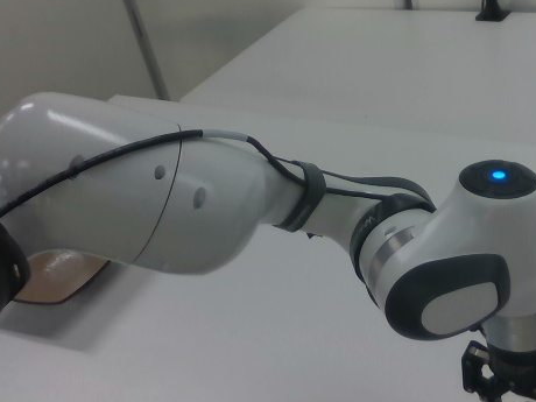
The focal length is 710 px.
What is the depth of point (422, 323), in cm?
59.9
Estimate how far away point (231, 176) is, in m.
0.507
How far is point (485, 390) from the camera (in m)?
0.787
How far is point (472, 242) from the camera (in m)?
0.598
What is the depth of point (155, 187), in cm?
47.4
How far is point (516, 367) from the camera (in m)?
0.695
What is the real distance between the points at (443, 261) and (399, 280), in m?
0.040
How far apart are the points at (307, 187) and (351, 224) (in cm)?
6.7
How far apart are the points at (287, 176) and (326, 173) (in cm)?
5.8
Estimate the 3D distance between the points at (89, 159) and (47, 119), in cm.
3.7
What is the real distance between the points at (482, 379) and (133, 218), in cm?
49.1
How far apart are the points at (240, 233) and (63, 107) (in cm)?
14.9
